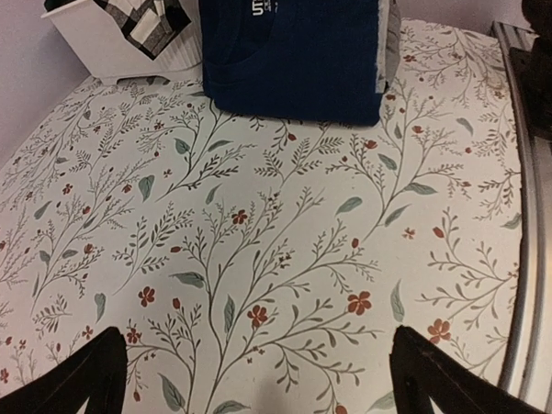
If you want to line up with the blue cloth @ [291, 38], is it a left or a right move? Right.
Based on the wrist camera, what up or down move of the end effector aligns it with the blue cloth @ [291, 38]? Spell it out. Up ten centimetres.
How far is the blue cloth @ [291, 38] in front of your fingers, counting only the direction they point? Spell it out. Twenty-five centimetres.
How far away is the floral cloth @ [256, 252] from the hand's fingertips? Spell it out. Fifteen centimetres.
